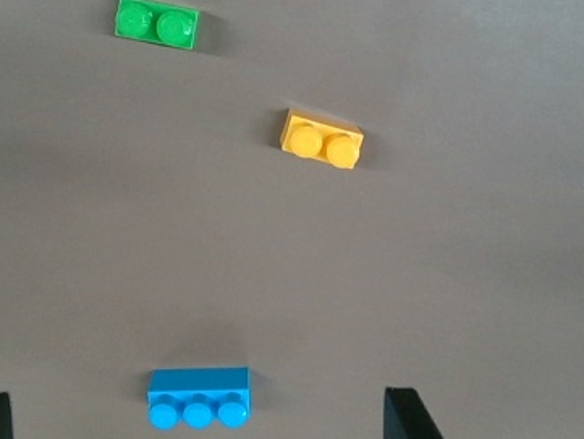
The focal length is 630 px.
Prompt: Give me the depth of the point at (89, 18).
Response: It's roughly 50.7cm from the lens.

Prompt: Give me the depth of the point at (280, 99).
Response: It's roughly 54.4cm from the lens.

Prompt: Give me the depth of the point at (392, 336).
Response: It's roughly 63.2cm from the lens.

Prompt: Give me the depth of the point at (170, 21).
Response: It's roughly 46.5cm from the lens.

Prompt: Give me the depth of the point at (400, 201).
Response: It's roughly 58.5cm from the lens.

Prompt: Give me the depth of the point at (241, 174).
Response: It's roughly 56.5cm from the lens.

